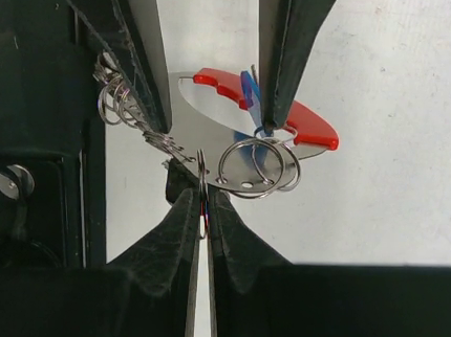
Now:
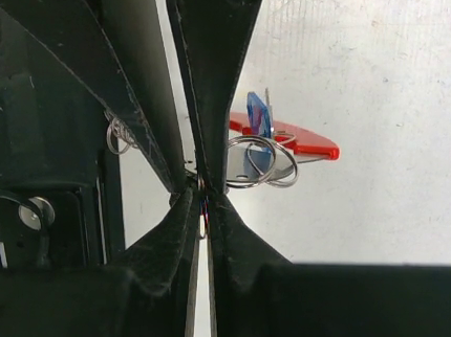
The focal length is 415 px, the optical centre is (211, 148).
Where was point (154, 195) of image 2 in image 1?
[140, 170]
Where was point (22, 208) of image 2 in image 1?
[0, 176]
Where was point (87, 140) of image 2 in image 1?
[73, 109]
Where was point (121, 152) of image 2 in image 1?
[108, 122]
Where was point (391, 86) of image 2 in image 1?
[388, 76]
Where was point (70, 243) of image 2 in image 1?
[49, 214]
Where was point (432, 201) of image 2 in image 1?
[414, 192]
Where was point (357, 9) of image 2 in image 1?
out of view
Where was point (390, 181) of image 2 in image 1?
[376, 170]
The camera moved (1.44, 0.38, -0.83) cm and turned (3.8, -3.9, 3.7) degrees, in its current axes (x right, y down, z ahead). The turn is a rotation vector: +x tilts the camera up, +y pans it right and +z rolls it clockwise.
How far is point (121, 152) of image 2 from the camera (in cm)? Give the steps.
Same point in image 1: (108, 122)
Lens distortion: small
With the camera's turn undone = (108, 122) rotated by (-3.8, 3.9, -3.7) degrees = (137, 155)
Disparity in x = 137 − 121 = 16 px
Pixels from centre = 137 − 211 = -74 px
Depth = (focal length × move right − pixels from centre × move ahead) ÷ disparity = (415 × 1.44 − (-74) × (-0.83)) ÷ 16 = (597.6 − 61.42) ÷ 16 = 536.18 ÷ 16 = 33.5 cm
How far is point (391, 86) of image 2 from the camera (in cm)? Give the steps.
Same point in image 1: (388, 76)
Lens distortion: small
With the camera's turn undone = (388, 76) rotated by (-3.8, 3.9, -3.7) degrees = (416, 90)
Disparity in x = 416 − 391 = 25 px
Pixels from centre = 416 − 211 = 205 px
Depth = (focal length × move right − pixels from centre × move ahead) ÷ disparity = (415 × 1.44 − 205 × (-0.83)) ÷ 25 = (597.6 − (-170.15)) ÷ 25 = 767.75 ÷ 25 = 30.7 cm
